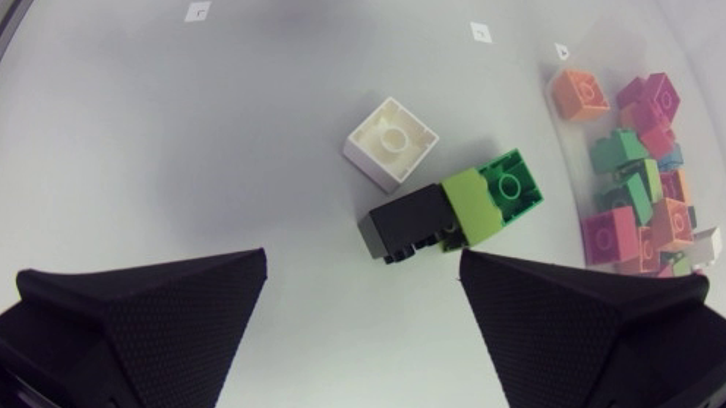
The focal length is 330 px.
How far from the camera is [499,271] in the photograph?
0.080 metres

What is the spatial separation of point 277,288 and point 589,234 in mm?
183

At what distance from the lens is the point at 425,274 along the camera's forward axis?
0.161m

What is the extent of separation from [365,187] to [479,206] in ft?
0.187

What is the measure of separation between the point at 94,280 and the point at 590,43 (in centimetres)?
23.3

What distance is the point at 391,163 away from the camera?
0.149m

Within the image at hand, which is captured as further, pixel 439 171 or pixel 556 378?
pixel 439 171

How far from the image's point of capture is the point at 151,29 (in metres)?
0.165

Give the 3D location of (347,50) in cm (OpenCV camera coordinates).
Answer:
(-0.9, -9.1, 18.3)

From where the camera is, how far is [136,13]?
0.544 ft

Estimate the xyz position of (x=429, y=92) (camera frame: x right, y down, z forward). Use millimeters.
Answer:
(39, -65, 185)

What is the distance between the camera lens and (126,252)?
13.7 centimetres

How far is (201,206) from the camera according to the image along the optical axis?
149mm

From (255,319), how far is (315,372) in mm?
37

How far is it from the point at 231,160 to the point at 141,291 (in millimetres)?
120

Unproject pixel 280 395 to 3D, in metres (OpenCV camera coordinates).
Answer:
(-0.039, 0.092, 0.136)

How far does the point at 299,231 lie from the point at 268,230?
1.5cm

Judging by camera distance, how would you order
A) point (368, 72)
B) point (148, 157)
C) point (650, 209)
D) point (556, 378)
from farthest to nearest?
point (368, 72)
point (148, 157)
point (650, 209)
point (556, 378)

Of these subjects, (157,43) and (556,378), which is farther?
(157,43)

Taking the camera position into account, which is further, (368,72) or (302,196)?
(368,72)

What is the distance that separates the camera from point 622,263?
142 mm

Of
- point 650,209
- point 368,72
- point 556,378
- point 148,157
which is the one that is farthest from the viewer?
point 368,72

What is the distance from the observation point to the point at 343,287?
0.502ft
